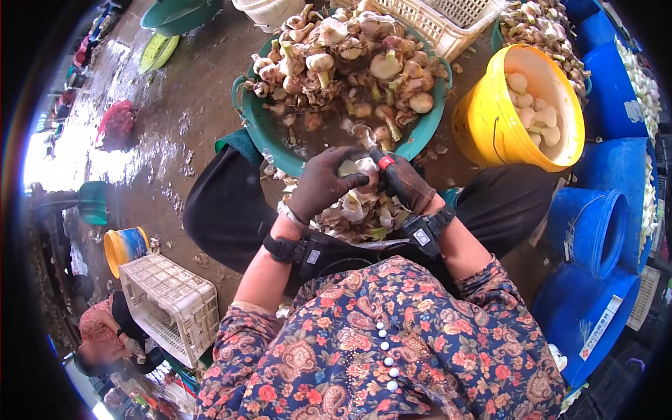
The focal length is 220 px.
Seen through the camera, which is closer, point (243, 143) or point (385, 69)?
point (385, 69)

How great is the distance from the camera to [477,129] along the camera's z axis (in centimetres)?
45.5

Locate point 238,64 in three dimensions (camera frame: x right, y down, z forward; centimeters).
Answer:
(-48.1, -61.4, 64.1)

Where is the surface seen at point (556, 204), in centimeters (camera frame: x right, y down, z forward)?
(64.7, -2.6, 46.0)

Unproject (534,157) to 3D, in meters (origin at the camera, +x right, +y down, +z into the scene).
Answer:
(0.362, -0.111, 0.310)

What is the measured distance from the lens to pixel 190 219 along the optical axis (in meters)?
0.32

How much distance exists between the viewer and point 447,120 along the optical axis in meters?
0.61

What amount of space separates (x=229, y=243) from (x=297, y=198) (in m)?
0.15

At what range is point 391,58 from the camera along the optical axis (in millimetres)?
376

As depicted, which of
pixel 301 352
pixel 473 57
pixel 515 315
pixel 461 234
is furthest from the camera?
pixel 473 57

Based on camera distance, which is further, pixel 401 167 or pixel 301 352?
pixel 401 167

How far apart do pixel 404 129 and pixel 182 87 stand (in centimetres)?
106.9

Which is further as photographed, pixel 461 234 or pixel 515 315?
pixel 461 234

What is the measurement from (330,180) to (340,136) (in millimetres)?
297

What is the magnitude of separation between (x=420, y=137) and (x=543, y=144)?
37.2cm

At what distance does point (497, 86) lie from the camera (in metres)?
0.30

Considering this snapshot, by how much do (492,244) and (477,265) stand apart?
2.75 inches

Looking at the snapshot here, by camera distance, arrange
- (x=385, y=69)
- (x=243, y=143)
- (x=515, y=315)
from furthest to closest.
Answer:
(x=243, y=143), (x=385, y=69), (x=515, y=315)

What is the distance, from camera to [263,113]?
1.766 ft

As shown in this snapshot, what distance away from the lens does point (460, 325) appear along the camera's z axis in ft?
0.52

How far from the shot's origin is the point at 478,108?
41.0 cm

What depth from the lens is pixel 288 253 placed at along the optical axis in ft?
0.99

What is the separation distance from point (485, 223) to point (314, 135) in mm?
475
